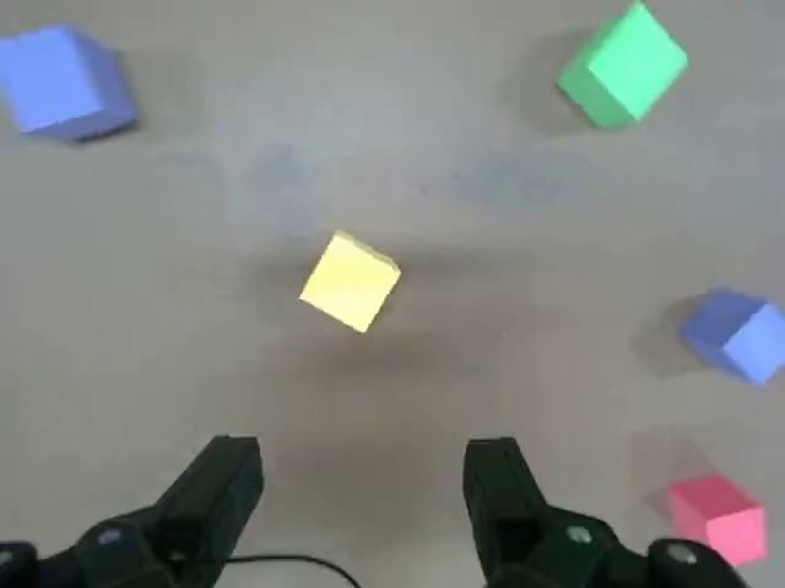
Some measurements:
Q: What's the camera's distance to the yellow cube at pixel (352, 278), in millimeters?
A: 382 millimeters.
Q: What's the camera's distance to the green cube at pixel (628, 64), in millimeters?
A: 375 millimeters.
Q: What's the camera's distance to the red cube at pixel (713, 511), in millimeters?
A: 486 millimeters.
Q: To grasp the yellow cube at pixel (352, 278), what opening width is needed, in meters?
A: 0.061 meters.
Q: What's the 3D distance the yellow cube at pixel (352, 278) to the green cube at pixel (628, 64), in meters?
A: 0.279 meters.
